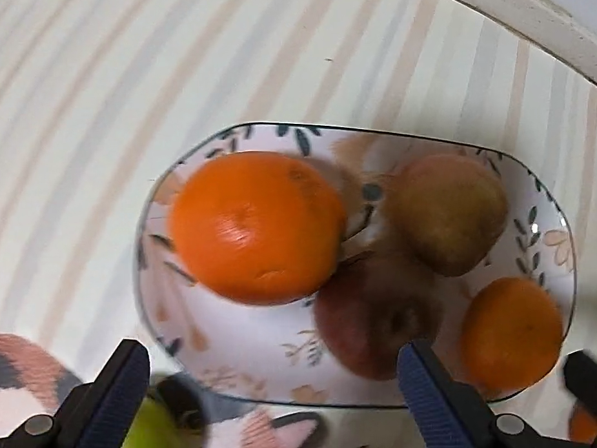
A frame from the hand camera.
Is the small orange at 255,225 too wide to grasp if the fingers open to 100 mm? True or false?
false
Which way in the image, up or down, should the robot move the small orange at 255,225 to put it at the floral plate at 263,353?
down
